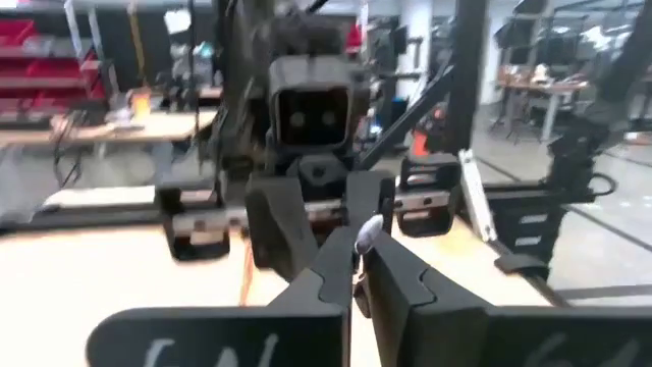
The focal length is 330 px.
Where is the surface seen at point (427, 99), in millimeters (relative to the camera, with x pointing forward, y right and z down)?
(510, 153, -135)

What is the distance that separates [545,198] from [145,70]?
4240mm

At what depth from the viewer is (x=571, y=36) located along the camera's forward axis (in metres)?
3.762

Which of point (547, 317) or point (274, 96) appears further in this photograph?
point (274, 96)

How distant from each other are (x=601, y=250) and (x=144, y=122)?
9.179 ft

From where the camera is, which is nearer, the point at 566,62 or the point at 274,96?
the point at 274,96

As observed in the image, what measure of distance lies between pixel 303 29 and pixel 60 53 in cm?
456.5

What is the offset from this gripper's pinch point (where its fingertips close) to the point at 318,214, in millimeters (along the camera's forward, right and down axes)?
(75, -16, -4)

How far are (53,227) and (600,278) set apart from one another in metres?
2.262

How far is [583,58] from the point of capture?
12.363 feet

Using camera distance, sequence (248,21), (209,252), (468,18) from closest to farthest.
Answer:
(209,252)
(248,21)
(468,18)

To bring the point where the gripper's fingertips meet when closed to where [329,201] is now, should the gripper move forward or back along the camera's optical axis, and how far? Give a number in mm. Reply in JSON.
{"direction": "forward", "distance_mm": 79}

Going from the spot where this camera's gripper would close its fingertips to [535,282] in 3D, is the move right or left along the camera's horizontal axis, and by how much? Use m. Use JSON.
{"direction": "right", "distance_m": 0.236}

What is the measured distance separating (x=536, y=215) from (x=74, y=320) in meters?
0.697

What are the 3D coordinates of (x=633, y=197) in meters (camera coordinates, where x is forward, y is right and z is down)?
(2.734, 2.548, 0.086)

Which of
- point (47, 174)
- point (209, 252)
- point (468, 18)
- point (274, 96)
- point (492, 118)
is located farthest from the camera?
point (492, 118)

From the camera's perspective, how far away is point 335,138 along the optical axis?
8.01 inches

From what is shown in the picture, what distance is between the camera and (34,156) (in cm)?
292.4

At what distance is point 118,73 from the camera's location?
3.681 metres

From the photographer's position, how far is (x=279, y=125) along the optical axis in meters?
0.191

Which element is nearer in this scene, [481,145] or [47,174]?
[47,174]

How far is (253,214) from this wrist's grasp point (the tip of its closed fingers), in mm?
81

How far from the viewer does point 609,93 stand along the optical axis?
54.3 cm

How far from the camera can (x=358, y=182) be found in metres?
0.181

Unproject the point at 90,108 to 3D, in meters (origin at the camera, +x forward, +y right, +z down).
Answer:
(1.750, -1.278, -0.420)

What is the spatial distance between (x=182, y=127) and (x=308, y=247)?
6.048 feet

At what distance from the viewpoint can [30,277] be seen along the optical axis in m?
0.406
